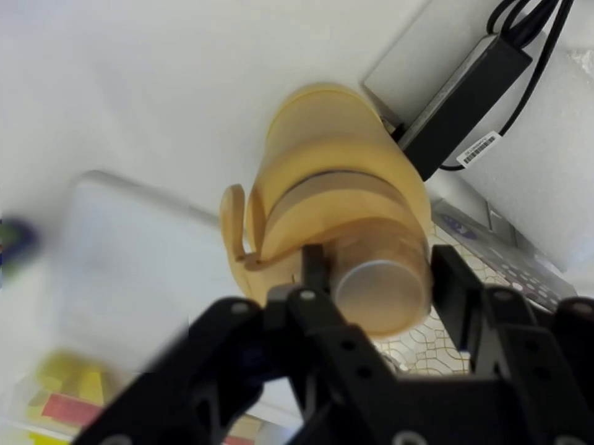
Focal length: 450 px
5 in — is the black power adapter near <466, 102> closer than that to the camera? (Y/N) N
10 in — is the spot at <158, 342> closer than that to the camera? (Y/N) N
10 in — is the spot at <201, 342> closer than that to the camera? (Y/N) Y
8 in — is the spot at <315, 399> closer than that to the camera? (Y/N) Y
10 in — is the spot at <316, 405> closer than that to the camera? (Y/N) Y
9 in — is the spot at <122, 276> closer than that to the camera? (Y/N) N
